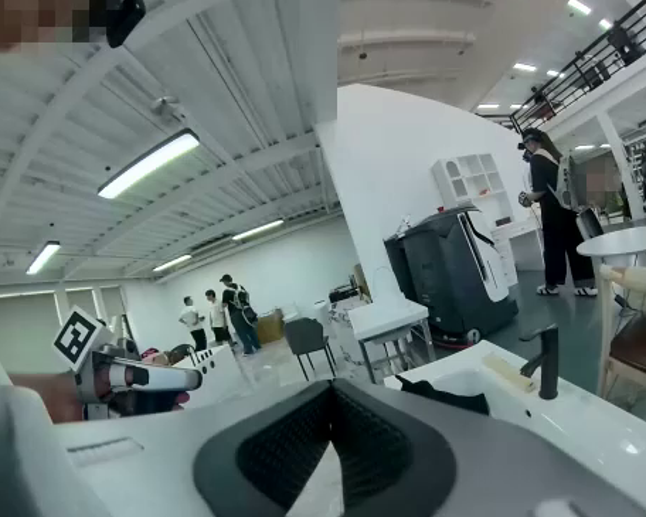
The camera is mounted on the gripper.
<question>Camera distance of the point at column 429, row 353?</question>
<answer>around 1238 millimeters</answer>
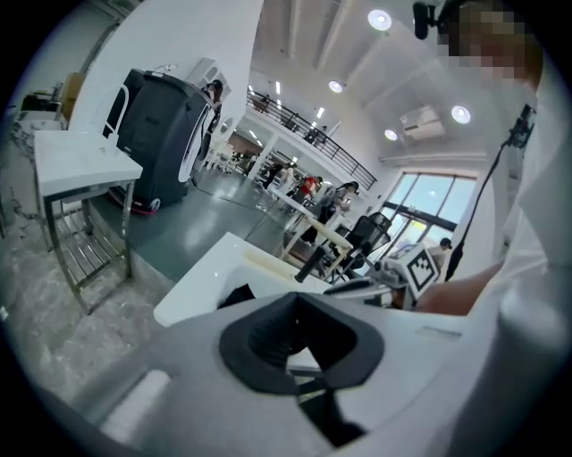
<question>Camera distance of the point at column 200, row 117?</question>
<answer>around 821 millimeters</answer>
